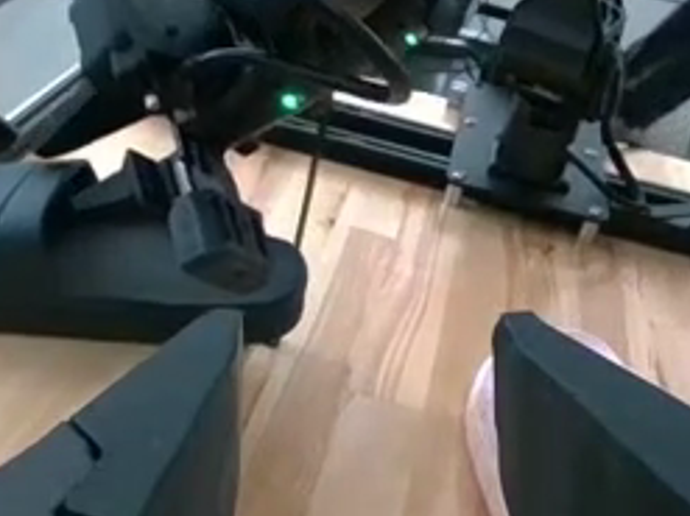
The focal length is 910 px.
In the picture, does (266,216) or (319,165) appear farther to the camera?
(319,165)

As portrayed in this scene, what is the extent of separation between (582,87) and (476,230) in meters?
0.131

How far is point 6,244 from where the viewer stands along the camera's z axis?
45.2 centimetres

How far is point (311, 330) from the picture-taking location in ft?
1.829

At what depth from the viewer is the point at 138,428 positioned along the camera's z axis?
0.244 ft

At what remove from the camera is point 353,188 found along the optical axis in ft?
2.329

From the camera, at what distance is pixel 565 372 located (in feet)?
0.294

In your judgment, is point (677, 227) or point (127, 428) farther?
point (677, 227)

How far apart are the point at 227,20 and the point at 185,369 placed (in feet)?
0.959

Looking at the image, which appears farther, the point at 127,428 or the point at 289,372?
the point at 289,372

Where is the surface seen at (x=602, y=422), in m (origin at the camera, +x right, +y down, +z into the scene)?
(0.022, 0.014, 0.079)

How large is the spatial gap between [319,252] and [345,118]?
0.615 feet

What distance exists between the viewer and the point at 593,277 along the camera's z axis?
671mm

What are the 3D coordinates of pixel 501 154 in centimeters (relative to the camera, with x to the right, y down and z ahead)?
(12.4, -8.3, 72.8)

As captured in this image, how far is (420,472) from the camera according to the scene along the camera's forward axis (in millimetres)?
479

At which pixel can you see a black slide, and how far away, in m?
(29, 235), 0.452 m

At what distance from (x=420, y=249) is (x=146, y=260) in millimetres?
234

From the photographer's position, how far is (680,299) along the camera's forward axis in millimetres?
668
